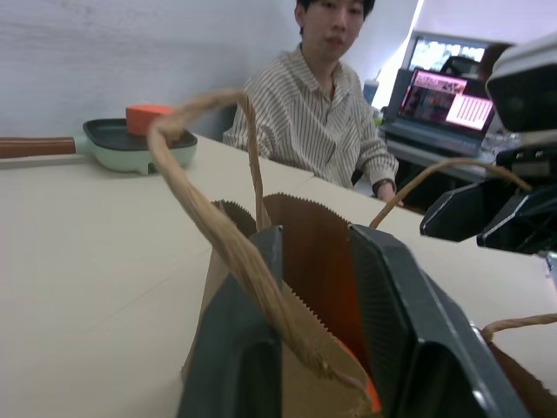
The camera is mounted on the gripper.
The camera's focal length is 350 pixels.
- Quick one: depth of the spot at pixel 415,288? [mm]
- 65mm
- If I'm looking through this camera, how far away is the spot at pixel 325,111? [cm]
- 101.1cm
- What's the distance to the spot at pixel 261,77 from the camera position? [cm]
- 103.3cm
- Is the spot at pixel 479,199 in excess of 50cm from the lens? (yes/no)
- no
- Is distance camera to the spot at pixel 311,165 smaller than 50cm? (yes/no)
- no
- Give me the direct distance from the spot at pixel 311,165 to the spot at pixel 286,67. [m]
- 0.297m
